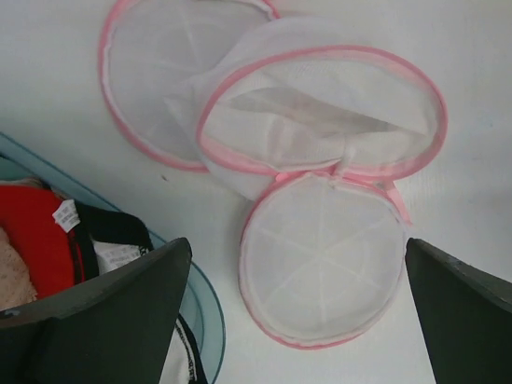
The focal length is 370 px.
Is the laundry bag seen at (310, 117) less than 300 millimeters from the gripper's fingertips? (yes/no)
Yes.
